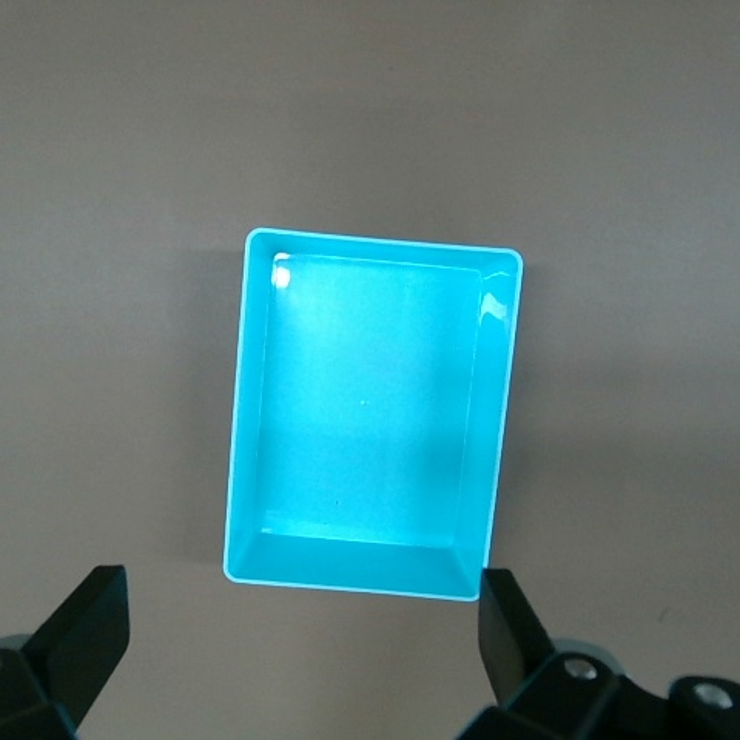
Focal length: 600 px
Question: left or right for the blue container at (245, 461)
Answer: Left

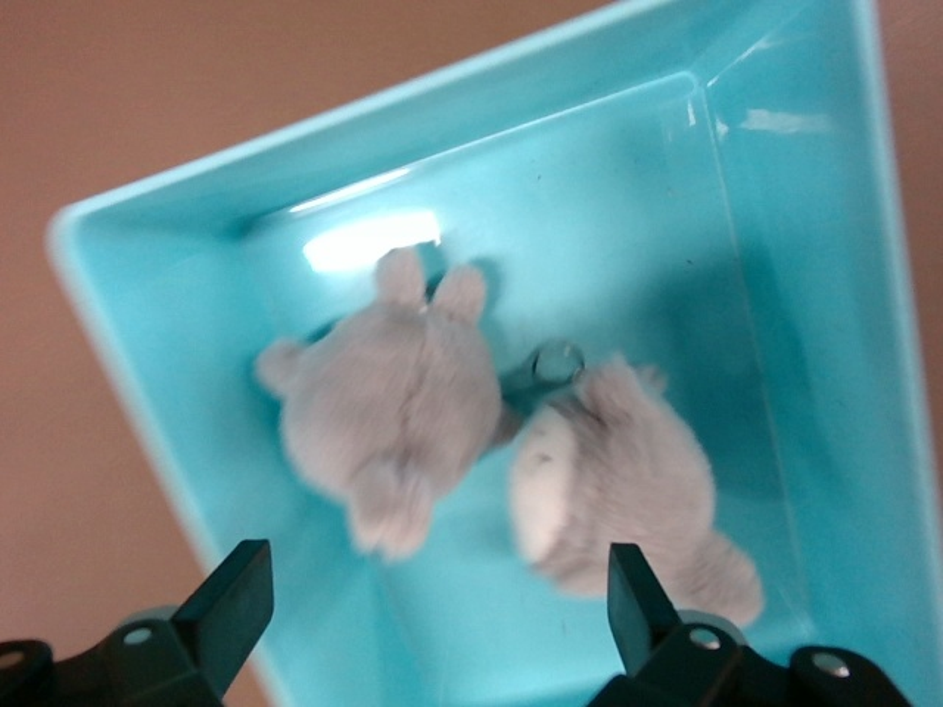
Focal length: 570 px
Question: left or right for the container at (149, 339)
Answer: Left

